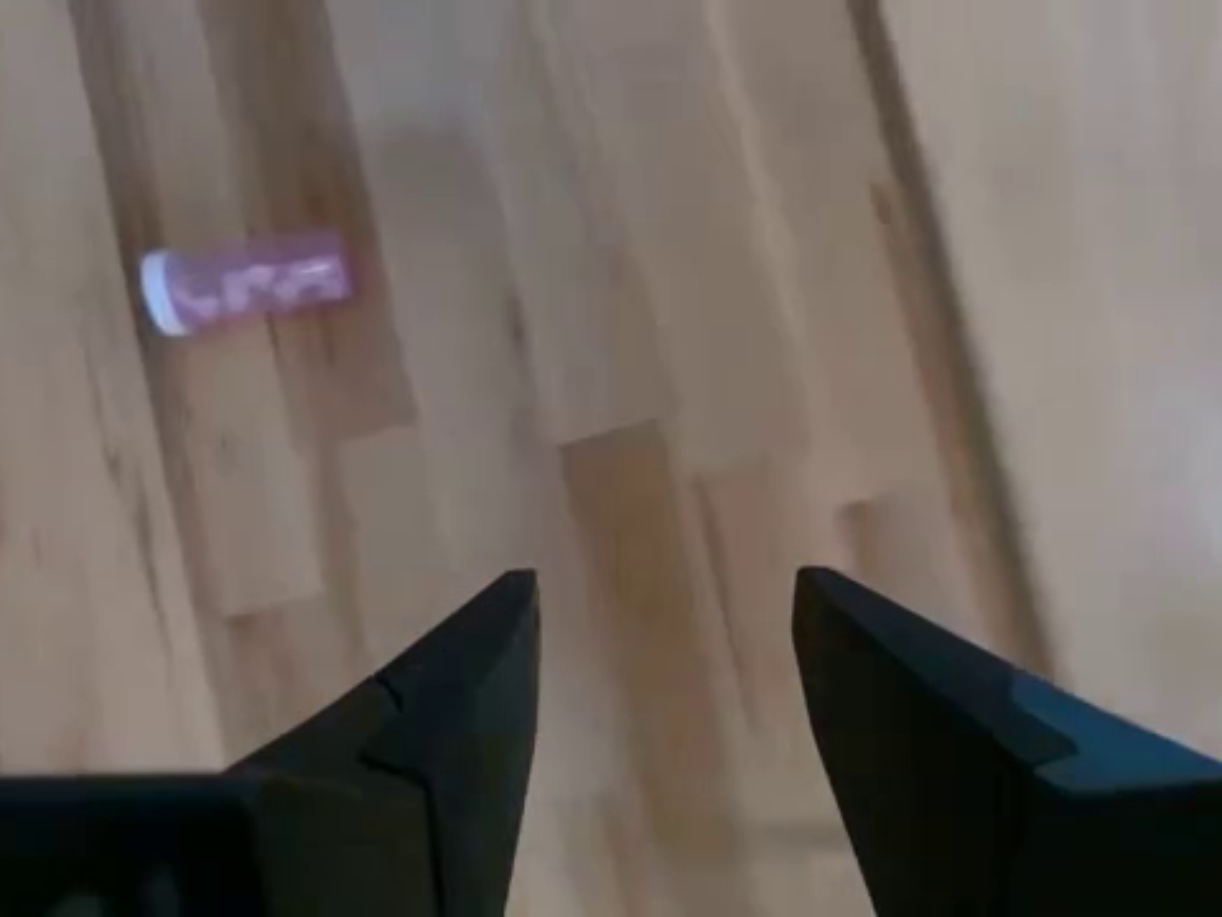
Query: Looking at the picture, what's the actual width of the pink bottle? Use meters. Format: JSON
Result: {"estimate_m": 0.024}
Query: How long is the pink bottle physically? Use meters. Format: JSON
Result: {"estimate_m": 0.065}
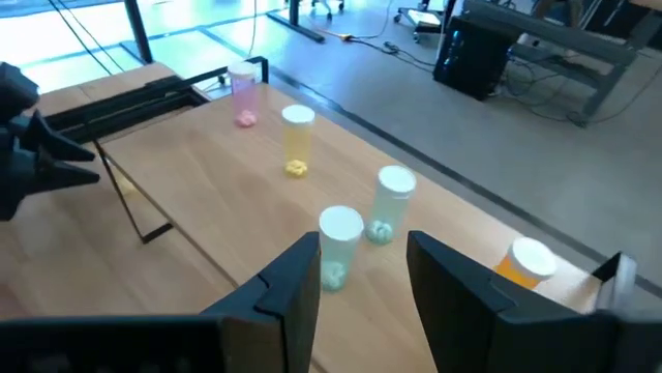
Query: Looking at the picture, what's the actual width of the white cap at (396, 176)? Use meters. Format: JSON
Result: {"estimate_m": 0.027}
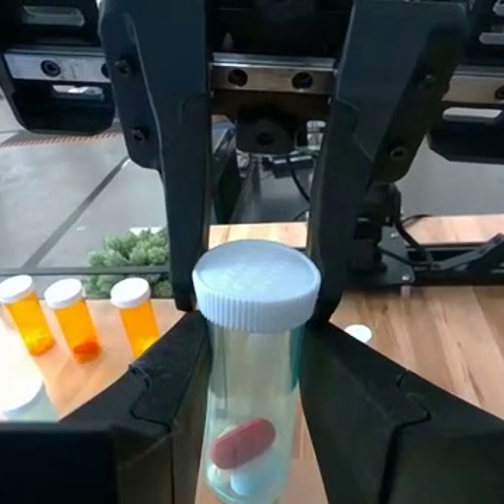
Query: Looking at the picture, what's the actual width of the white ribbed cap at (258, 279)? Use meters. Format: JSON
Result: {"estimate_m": 0.027}
